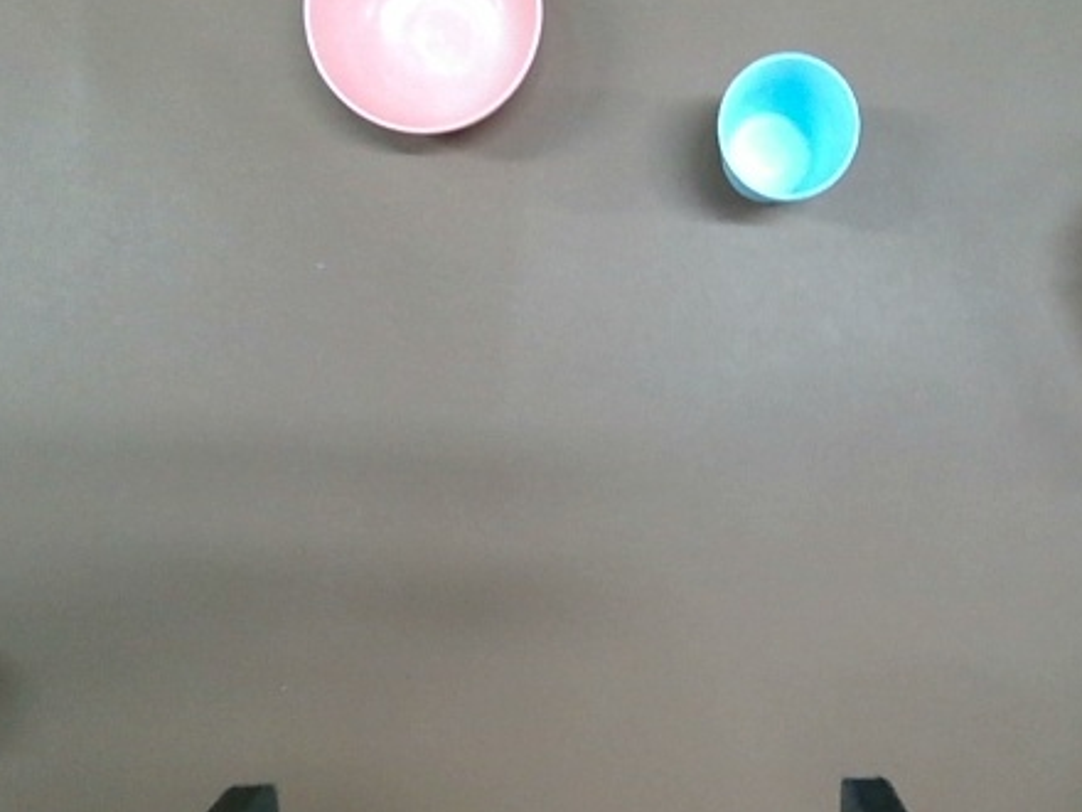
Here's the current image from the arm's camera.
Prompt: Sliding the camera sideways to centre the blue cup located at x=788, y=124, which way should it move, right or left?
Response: Right.

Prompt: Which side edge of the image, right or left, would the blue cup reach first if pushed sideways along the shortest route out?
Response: Right.

